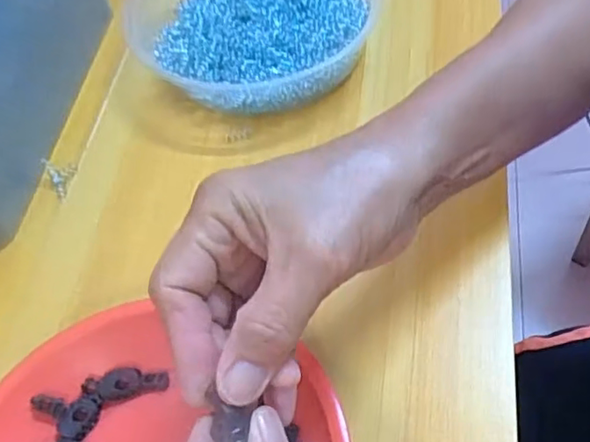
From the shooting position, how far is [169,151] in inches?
17.42

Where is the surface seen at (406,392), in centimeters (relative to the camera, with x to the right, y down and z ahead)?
(6.2, 9.5, 30.7)

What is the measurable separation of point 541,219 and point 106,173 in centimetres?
73.2

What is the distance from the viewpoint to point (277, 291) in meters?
0.212

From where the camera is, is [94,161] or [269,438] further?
[94,161]

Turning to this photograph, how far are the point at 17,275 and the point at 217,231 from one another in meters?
0.227

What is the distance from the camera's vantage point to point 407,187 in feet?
0.761

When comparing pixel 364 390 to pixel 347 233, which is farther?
pixel 364 390

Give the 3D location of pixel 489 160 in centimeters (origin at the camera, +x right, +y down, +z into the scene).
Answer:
(9.7, -3.0, 28.2)

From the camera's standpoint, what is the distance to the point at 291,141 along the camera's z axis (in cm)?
43.6

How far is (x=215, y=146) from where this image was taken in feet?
1.425

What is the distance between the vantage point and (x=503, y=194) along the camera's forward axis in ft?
1.160

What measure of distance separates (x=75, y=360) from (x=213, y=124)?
0.636 ft

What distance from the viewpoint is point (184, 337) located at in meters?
0.221

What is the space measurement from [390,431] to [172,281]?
0.484 ft

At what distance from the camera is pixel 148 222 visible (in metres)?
0.406

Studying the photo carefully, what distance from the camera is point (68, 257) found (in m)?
0.401

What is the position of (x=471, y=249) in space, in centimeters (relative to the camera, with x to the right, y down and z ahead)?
(11.0, 1.7, 34.9)

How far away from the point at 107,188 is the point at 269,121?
0.399ft

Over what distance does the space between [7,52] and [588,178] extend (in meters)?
0.887

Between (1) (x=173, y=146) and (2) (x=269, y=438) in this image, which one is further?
(1) (x=173, y=146)

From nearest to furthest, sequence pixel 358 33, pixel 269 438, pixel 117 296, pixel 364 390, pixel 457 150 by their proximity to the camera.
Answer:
pixel 269 438 < pixel 457 150 < pixel 364 390 < pixel 117 296 < pixel 358 33

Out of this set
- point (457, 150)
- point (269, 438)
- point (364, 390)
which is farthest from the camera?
point (364, 390)
